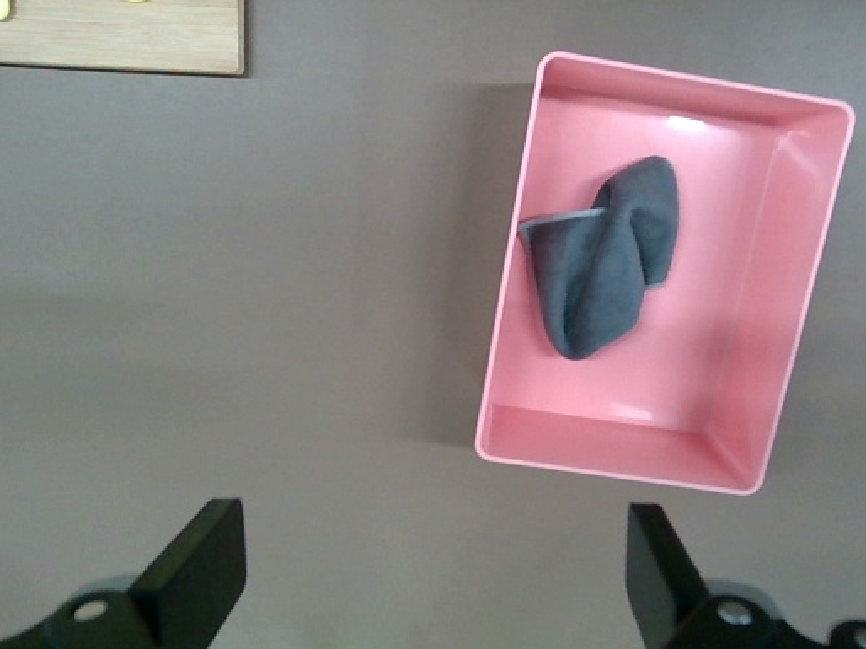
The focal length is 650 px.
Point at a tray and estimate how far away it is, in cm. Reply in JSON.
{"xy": [674, 405], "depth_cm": 63.0}
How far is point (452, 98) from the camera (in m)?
0.575
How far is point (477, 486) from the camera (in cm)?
64.0
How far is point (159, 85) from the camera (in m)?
0.567
